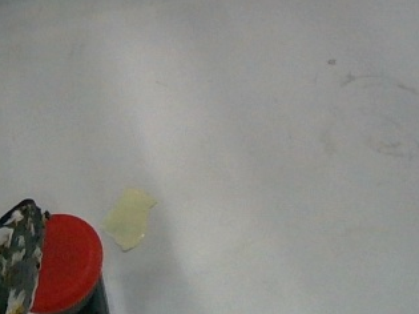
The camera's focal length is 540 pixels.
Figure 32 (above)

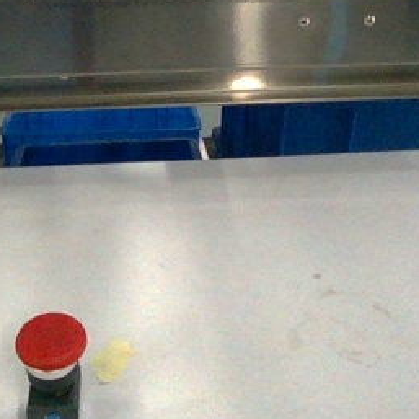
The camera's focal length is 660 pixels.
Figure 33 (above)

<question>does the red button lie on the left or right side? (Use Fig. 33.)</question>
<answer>left</answer>
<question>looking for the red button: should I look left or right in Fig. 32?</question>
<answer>left</answer>
